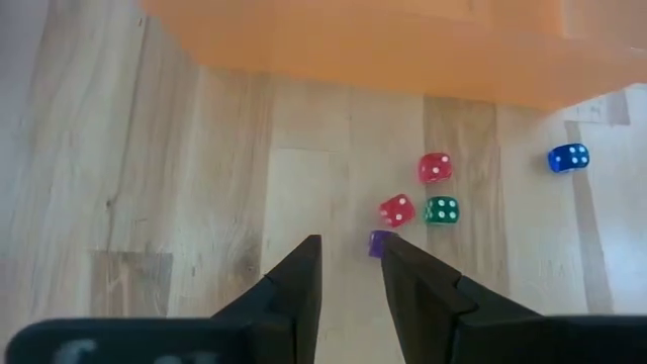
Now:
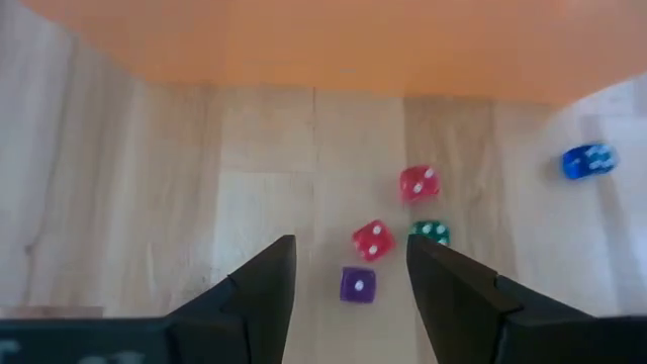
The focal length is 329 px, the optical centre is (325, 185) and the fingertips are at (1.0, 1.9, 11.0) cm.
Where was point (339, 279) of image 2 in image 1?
[369, 240]
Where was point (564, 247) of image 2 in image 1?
[545, 226]
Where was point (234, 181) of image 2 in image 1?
[283, 158]
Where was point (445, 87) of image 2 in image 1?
[459, 90]
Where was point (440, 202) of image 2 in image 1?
[451, 183]
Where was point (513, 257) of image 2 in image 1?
[504, 232]
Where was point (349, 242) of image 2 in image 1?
[377, 211]
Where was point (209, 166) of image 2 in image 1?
[262, 144]
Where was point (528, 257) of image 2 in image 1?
[516, 233]
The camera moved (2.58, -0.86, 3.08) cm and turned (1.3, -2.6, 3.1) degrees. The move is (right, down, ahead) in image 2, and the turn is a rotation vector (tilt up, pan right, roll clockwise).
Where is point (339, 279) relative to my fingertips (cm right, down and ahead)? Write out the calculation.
Same point in image 1: (369, 240)
Lens distortion: small
With the camera's turn undone = (369, 240) rotated by (-1.3, 2.6, -3.1) degrees = (388, 245)
Disparity in x = 388 - 339 = 49 px
Pixels from centre = 388 - 325 = 63 px
Depth = (focal length * move right - pixels from centre * move ahead) / disparity = (329 * 2.58 - 63 * 3.08) / 49 = (848.82 - 194.04) / 49 = 654.78 / 49 = 13.4 cm
Right of the camera = (x - centre x) * depth / focal length = (339 - 325) * 13.4 / 329 = 0.6 cm
Down from the camera = (y - centre y) * depth / focal length = (279 - 185) * 13.4 / 329 = 3.8 cm
Offset = (right, down, depth) - fingertips = (0.6, 3.8, 13.4) - (1.0, 1.9, 11.0) = (-0.4, 1.9, 2.4) cm
Between the fingers? no
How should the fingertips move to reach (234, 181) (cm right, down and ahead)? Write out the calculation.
Same point in image 1: (283, 158)
Lens distortion: small
With the camera's turn undone = (283, 158) rotated by (-1.3, 2.6, -3.1) degrees = (297, 168)
Disparity in x = 297 - 234 = 63 px
Pixels from centre = 297 - 325 = -28 px
Depth = (focal length * move right - pixels from centre * move ahead) / disparity = (329 * 2.58 - (-28) * 3.08) / 63 = (848.82 - (-86.24)) / 63 = 935.06 / 63 = 14.8 cm
Right of the camera = (x - centre x) * depth / focal length = (234 - 325) * 14.8 / 329 = -4.1 cm
Down from the camera = (y - centre y) * depth / focal length = (181 - 185) * 14.8 / 329 = -0.2 cm
Offset = (right, down, depth) - fingertips = (-4.1, -0.2, 14.8) - (1.0, 1.9, 11.0) = (-5.1, -2.1, 3.8) cm
Between the fingers? no
